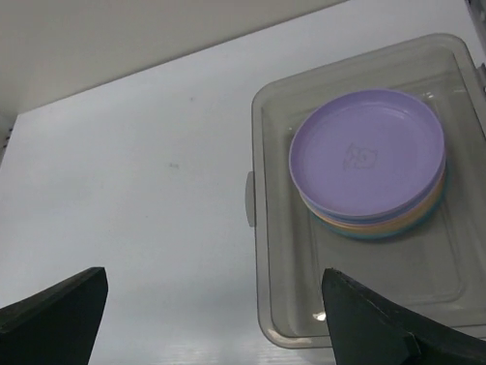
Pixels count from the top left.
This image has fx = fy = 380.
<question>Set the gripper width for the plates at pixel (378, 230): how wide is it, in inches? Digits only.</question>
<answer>8</answer>
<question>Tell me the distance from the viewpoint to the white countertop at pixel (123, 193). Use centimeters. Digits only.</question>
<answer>77</answer>
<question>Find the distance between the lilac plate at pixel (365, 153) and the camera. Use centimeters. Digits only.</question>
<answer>53</answer>
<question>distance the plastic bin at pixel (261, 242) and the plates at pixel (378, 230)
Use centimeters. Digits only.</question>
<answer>16</answer>
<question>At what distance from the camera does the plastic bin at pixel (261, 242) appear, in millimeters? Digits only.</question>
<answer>508</answer>
